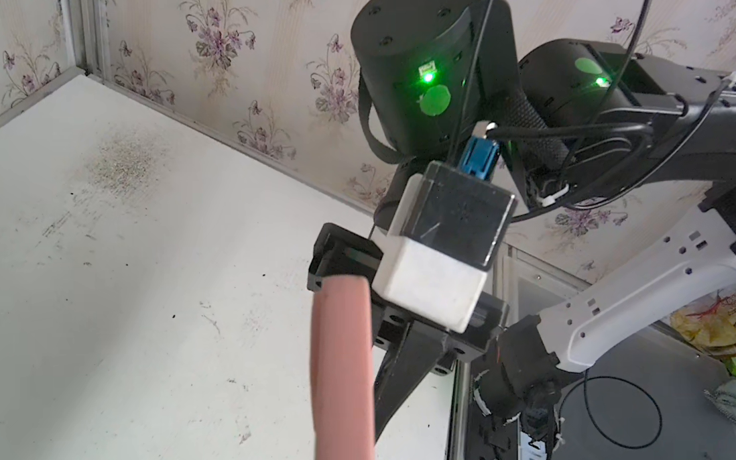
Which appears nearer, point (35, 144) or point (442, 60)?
point (442, 60)

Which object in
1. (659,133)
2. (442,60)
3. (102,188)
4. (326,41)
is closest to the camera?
(442,60)

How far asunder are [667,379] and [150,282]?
835mm

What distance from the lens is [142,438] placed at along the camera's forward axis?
42.8cm

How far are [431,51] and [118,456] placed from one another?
0.44 meters

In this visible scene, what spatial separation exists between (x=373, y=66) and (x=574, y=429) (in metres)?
0.61

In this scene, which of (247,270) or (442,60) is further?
(247,270)

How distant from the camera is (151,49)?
30.54 inches

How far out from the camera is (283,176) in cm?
75.4

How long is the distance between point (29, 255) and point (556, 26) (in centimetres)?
71.6

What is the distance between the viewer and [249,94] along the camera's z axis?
791 mm

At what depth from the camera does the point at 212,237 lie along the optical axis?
2.038 ft

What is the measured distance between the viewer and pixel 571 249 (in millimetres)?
839

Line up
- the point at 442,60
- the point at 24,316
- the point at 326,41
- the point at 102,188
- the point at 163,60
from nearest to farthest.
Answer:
the point at 442,60, the point at 24,316, the point at 102,188, the point at 326,41, the point at 163,60

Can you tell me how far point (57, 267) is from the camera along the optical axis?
510mm

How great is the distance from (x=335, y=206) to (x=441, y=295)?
0.62 metres

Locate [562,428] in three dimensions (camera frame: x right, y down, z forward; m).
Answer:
(0.273, 0.264, 0.631)

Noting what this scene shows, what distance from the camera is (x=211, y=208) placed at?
2.143ft

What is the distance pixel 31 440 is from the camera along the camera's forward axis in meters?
0.39

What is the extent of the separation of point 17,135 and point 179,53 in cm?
27.7

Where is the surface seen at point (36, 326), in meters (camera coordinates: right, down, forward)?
(-0.357, 0.097, 0.459)

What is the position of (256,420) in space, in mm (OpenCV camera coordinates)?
(-126, 200, 482)

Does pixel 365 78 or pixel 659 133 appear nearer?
pixel 365 78
